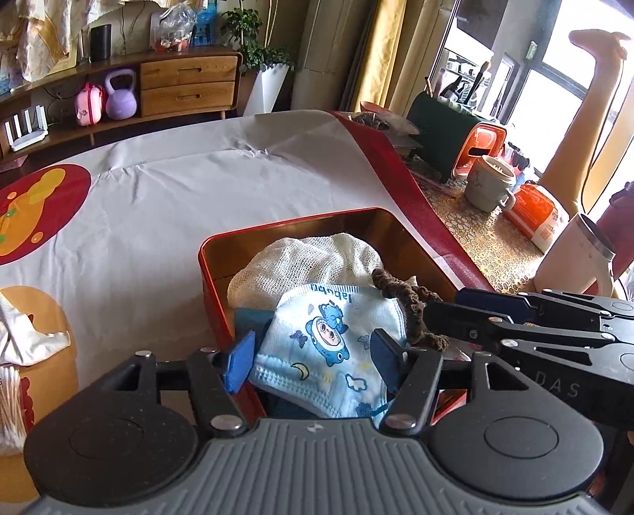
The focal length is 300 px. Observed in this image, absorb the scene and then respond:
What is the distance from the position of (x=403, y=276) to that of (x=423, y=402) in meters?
0.224

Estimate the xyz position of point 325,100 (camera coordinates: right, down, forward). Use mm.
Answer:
(65, -974, 1576)

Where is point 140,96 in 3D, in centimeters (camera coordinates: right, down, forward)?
(-87.6, -84.0, 112.8)

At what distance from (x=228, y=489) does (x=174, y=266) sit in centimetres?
25.8

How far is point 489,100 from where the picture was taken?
6.527 feet

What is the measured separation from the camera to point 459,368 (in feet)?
0.275

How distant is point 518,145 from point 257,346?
10.092 ft

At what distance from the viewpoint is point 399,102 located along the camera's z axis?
1507 millimetres

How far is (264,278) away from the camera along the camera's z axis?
19.7 centimetres

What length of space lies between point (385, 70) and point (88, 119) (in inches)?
62.50

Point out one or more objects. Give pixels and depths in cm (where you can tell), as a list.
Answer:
- brown scrunchie [416,297]: 19.2 cm
- white kettle [575,258]
- red tin box [301,227]: 25.0 cm
- mug [489,184]: 44.4 cm
- blue cartoon face mask [329,349]: 16.7 cm
- white mesh cloth [305,260]

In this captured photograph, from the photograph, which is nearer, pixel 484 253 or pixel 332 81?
pixel 484 253

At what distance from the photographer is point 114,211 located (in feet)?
0.973

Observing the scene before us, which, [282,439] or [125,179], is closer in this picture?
[282,439]

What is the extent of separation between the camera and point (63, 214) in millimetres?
273

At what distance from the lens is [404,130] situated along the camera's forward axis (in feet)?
1.578

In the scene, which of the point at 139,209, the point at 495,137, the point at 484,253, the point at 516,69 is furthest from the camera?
the point at 516,69

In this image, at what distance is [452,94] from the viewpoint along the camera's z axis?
1.535 ft
